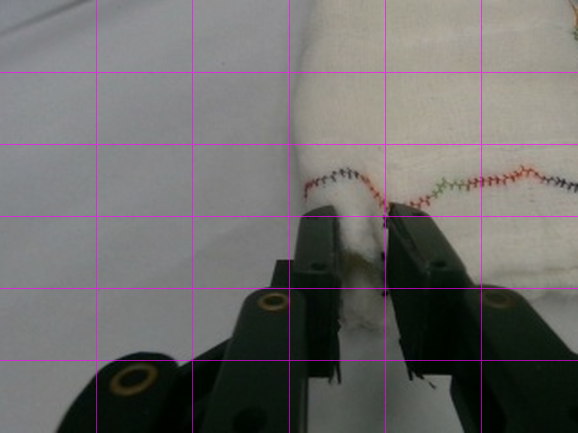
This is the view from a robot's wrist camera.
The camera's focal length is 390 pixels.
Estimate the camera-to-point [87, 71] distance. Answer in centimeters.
15.6 centimeters

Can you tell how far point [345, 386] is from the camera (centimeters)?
10.9 centimeters

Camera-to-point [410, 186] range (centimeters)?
10.1 centimeters

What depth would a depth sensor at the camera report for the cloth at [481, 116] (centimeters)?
12.7 centimeters

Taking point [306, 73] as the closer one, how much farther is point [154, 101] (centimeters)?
2.3 centimeters

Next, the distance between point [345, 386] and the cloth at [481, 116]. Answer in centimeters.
9.7 centimeters

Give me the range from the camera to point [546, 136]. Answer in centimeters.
12.5 centimeters

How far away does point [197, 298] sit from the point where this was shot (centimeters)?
12.0 centimeters

